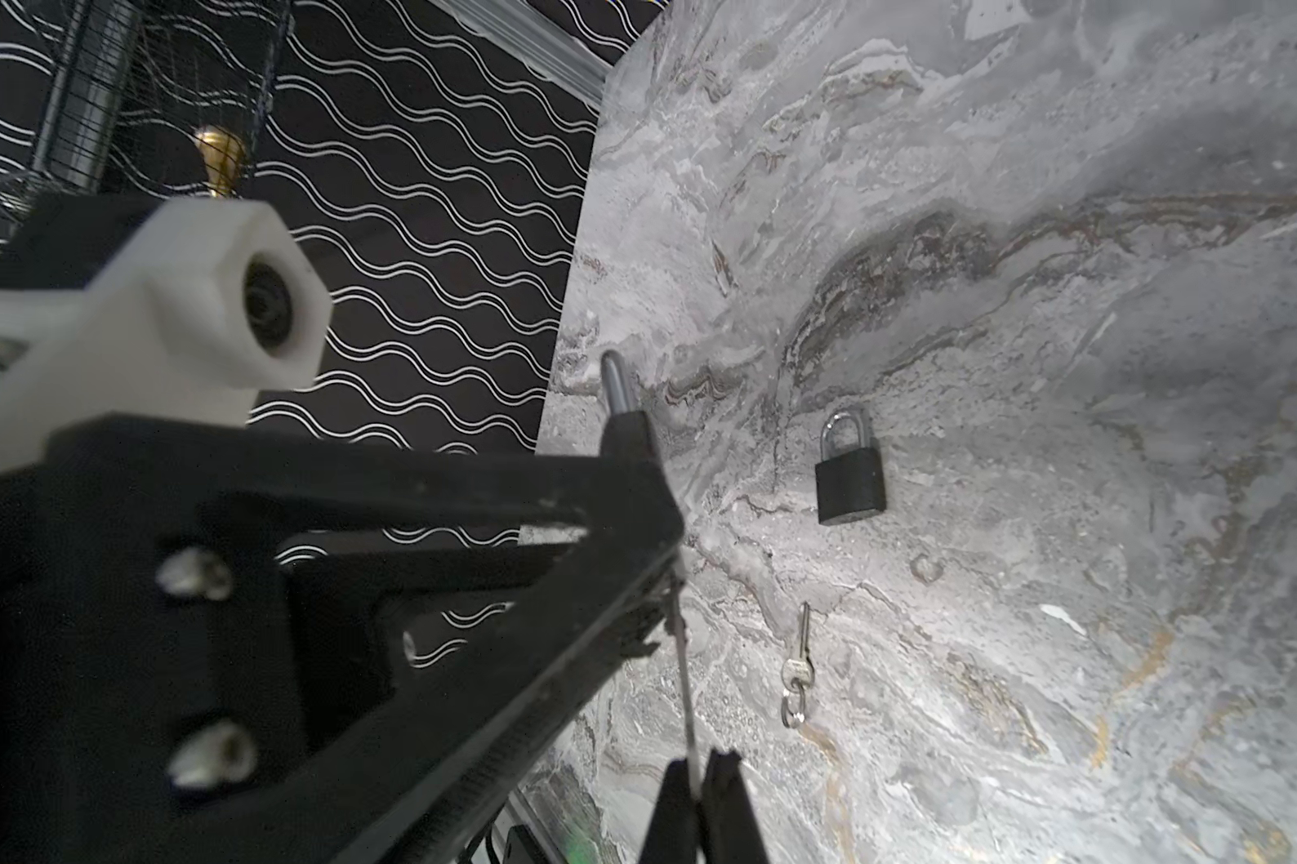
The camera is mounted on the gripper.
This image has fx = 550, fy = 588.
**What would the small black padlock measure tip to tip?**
5.4 centimetres

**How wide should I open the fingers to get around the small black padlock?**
3.1 centimetres

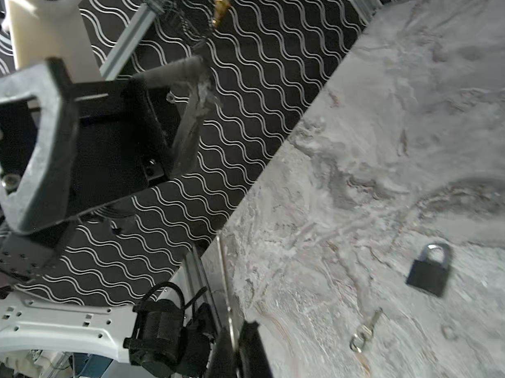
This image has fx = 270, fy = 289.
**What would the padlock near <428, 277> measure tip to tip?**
5.7 centimetres

